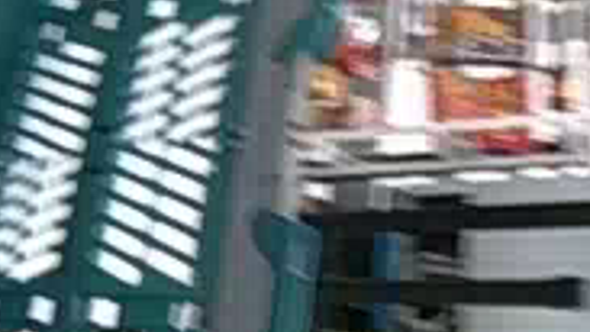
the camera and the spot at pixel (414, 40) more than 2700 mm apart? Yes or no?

no

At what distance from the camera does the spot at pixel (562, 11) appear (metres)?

Roughly 1.236 m from the viewpoint.

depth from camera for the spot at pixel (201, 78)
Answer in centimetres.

38.1 cm or so.

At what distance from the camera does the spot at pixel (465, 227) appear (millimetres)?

About 1292 mm.

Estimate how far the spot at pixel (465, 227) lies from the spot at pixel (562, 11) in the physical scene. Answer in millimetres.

My estimate is 445 mm.

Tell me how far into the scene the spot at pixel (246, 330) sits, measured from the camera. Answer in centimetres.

Looks like 31.7 cm.

